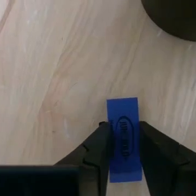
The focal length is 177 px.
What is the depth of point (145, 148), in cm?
8.7
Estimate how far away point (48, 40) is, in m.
0.099
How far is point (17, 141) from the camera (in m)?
0.096
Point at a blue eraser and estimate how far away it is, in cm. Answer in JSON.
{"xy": [122, 117], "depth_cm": 9.3}
